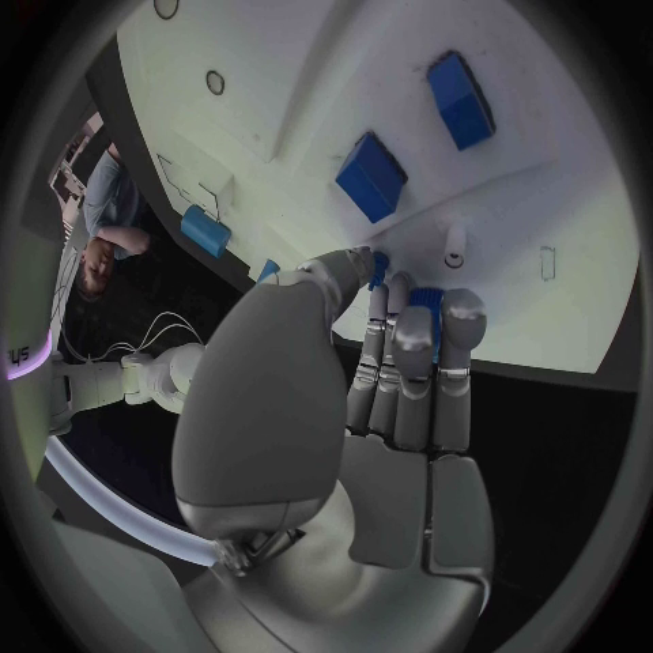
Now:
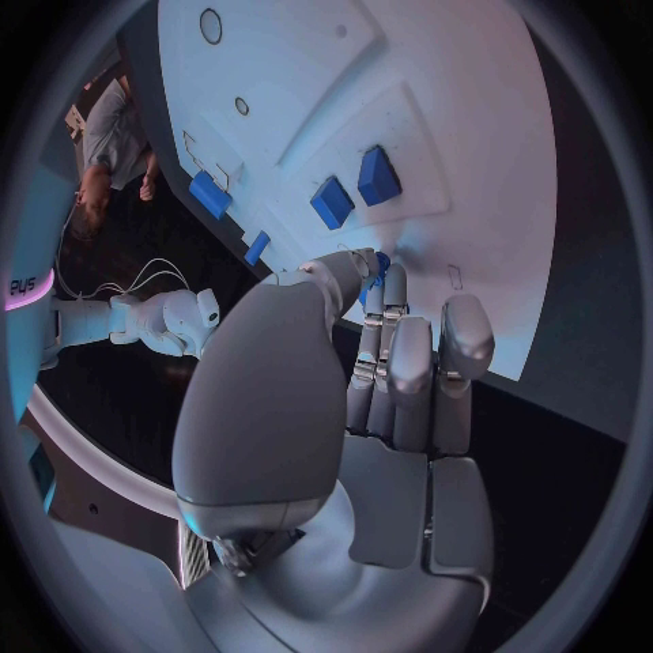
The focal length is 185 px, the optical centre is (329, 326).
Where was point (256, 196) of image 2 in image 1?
[256, 217]
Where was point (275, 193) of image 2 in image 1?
[278, 204]
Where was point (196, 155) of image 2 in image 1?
[180, 185]
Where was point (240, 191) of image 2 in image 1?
[236, 218]
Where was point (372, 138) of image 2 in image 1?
[436, 44]
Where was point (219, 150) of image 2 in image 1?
[201, 166]
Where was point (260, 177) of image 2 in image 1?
[256, 187]
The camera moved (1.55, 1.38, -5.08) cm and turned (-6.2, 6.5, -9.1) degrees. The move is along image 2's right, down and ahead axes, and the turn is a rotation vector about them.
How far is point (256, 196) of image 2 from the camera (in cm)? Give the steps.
Match in image 1: (256, 217)
Lens distortion: too large to triangulate
Depth by eye ~ 18.8 cm
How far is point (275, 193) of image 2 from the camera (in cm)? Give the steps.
Match in image 1: (278, 204)
Lens distortion: too large to triangulate
Depth by eye ~ 16.2 cm
